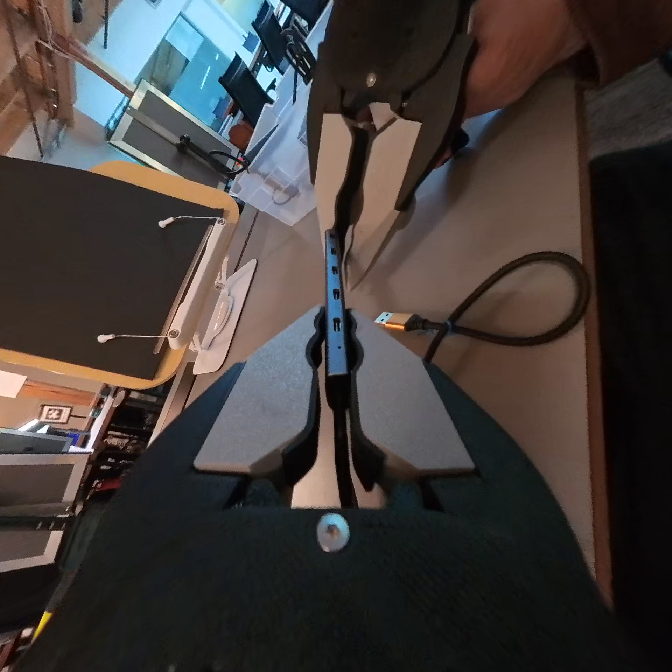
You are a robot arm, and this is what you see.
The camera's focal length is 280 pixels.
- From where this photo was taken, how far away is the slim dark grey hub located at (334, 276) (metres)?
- 0.138 metres
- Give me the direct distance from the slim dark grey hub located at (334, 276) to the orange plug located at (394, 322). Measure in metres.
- 0.074 metres
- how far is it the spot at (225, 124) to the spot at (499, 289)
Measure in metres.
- 4.644 metres
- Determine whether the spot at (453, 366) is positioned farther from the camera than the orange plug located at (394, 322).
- no
